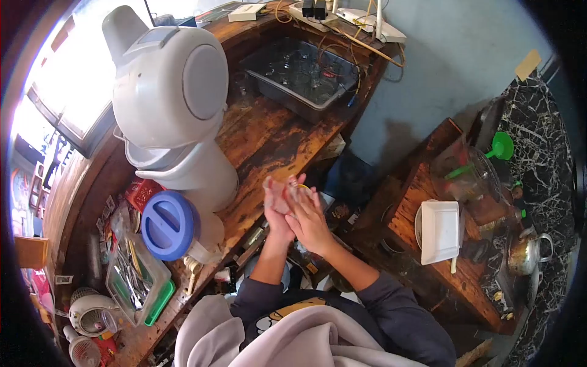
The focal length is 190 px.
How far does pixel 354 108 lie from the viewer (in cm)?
65.3

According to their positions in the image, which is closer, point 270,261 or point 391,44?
point 270,261

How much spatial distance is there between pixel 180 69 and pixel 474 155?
65.6 cm

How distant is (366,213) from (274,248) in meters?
0.800

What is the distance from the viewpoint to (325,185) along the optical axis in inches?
57.07

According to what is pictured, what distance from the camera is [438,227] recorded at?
460 millimetres

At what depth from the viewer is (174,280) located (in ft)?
1.428

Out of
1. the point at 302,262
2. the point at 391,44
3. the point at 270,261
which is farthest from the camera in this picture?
the point at 302,262

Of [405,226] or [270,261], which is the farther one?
[405,226]

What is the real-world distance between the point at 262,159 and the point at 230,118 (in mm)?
213

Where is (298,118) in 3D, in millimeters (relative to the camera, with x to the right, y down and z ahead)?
(0, -246, 620)

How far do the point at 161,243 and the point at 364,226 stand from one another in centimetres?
94.3

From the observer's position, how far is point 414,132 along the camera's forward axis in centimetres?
75.2

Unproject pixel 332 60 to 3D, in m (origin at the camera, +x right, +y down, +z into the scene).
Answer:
(0.131, -0.503, 0.602)

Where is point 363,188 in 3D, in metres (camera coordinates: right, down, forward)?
(0.448, -0.007, 1.243)

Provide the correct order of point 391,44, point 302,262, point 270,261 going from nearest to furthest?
point 270,261 < point 391,44 < point 302,262

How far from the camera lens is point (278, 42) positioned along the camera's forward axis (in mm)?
656

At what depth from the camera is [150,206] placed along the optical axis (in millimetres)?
277

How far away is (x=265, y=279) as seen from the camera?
36.8 cm

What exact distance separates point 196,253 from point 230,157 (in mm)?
353

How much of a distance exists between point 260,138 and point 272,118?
0.089m

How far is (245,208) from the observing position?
0.524 metres
